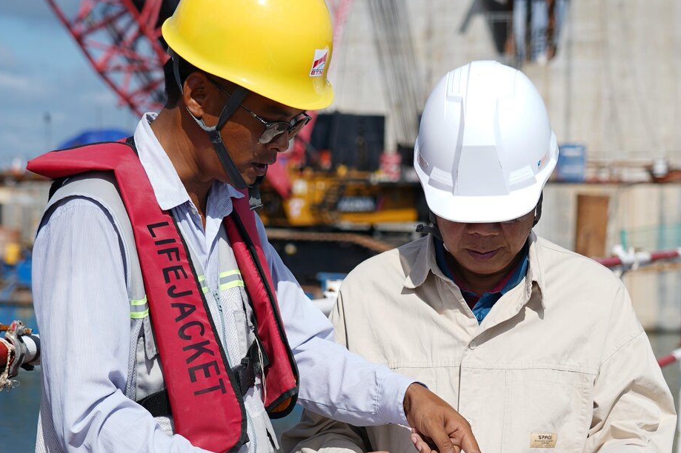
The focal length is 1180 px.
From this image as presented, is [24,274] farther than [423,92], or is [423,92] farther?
[423,92]

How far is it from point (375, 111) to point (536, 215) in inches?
1475

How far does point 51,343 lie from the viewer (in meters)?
1.48

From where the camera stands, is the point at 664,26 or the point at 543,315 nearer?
the point at 543,315

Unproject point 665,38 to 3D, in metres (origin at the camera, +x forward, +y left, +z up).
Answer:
(36.07, -9.91, 5.70)

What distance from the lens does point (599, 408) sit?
1813mm

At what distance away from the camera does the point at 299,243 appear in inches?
989

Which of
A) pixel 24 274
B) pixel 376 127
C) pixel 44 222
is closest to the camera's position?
pixel 44 222

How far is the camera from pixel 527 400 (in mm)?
1768

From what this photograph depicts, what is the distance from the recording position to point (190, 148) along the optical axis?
1.71 m

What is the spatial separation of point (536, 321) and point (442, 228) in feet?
0.67

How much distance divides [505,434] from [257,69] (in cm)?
66

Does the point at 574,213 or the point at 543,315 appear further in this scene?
the point at 574,213

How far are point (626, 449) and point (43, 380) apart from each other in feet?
2.77

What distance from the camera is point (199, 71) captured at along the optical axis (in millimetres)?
1714

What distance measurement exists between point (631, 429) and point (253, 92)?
76 centimetres

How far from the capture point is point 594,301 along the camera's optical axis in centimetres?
181

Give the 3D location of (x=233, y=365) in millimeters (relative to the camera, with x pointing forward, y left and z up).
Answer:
(1700, 156, -202)

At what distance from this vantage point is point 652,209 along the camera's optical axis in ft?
95.9

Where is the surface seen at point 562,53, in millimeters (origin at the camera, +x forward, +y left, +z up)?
(37579, -7051, 5465)

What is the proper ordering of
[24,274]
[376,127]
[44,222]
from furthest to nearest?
[376,127] > [24,274] > [44,222]

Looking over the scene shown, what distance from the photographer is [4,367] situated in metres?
1.66

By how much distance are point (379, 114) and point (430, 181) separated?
35.3m
